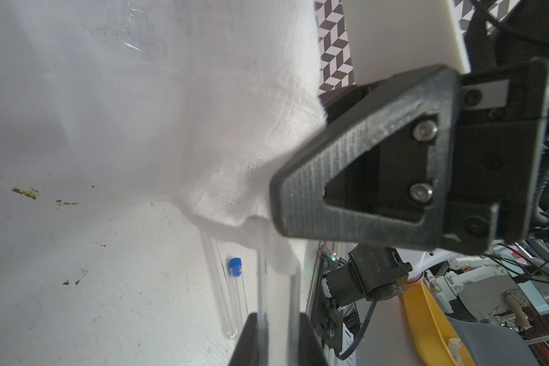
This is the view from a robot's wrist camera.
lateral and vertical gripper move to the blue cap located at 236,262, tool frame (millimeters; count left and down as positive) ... (38, 136)
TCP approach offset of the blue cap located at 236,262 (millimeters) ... 169
